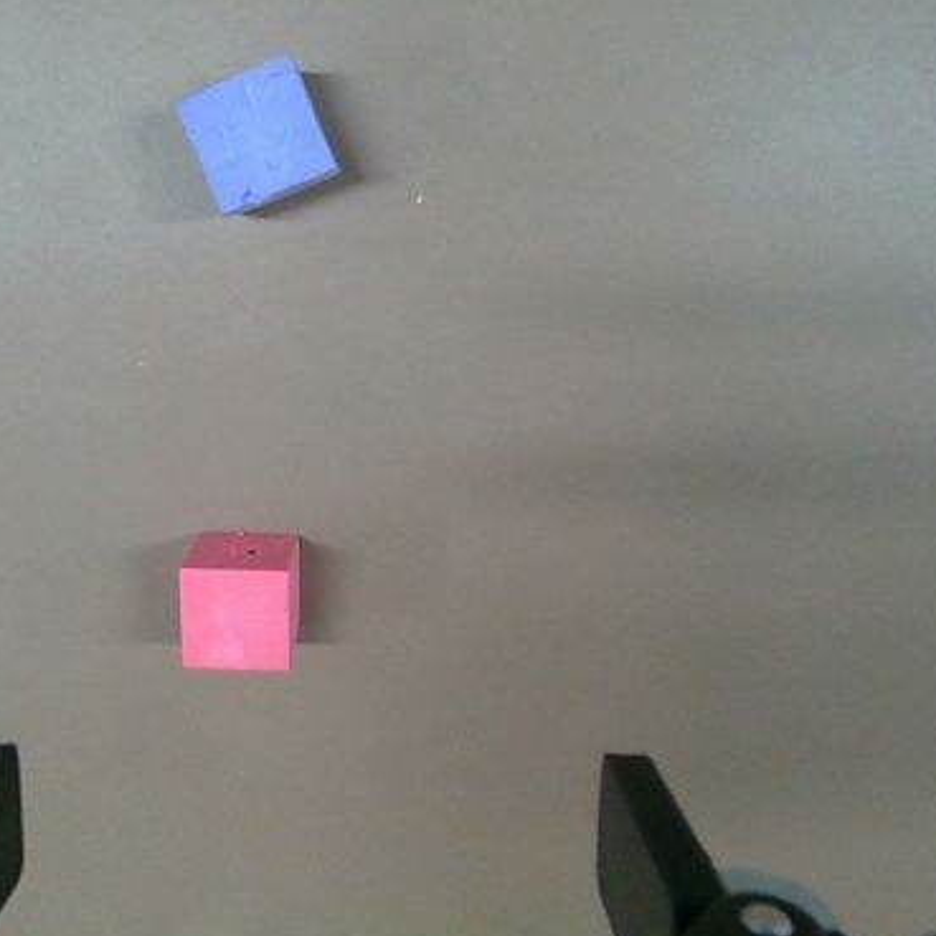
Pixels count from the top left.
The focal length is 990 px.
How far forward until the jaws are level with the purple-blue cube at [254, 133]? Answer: 33.1 centimetres.
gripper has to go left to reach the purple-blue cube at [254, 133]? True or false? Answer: True.
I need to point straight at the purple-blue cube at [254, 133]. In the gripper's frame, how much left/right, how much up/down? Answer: Left by 4.8 centimetres, up by 18.2 centimetres.
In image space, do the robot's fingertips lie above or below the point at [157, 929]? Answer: Above.
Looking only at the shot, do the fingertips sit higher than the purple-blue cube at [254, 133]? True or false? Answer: False.
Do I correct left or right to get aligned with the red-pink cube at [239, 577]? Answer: Left.
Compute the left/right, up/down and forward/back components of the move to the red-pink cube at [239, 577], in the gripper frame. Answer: Left by 6.2 centimetres, down by 4.5 centimetres, forward by 36.3 centimetres.
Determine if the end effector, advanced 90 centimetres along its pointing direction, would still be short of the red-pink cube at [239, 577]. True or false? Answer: False.
